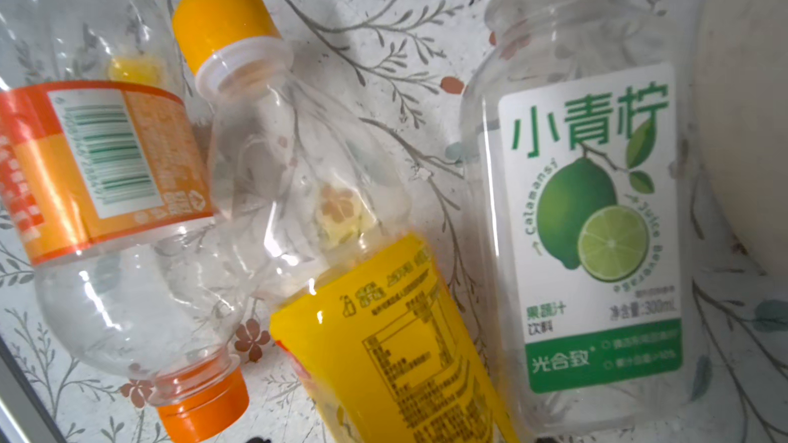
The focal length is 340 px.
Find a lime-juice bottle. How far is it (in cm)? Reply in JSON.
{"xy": [589, 232], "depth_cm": 10.9}
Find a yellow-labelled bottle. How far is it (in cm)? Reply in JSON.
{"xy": [396, 361], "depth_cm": 9.8}
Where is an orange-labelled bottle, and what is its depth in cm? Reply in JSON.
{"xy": [94, 179], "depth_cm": 9.6}
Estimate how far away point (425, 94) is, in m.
0.141
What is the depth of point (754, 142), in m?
0.115
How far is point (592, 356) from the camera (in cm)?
11.4
